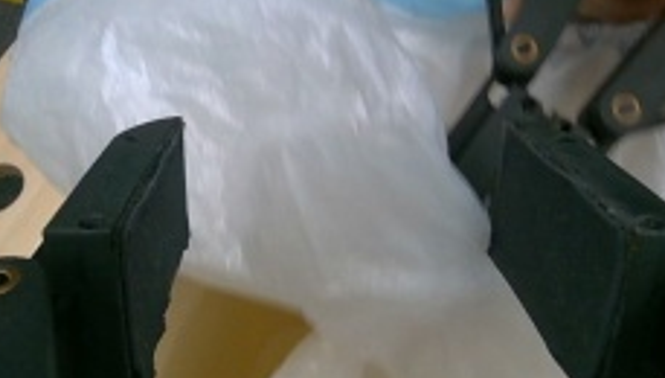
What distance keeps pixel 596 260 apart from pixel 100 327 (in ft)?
0.200

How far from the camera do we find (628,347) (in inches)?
3.10

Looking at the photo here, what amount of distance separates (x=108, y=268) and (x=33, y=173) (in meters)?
0.500

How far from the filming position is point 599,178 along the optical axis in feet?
0.283

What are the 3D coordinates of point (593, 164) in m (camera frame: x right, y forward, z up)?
(0.036, 0.090, 0.004)

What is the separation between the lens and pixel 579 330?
0.084m

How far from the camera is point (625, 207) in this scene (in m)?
0.079

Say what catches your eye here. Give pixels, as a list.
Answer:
- bag (256, 94)

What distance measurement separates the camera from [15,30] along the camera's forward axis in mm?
1491

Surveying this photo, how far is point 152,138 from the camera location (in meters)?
0.101

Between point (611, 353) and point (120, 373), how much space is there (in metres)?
0.059

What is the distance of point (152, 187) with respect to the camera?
8.5 cm

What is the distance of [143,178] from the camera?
0.086 metres

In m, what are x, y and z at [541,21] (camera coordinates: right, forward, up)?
(0.048, 0.145, 0.038)

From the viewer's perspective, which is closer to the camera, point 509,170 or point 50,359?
point 50,359

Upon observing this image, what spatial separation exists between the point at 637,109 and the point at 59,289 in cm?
12.5
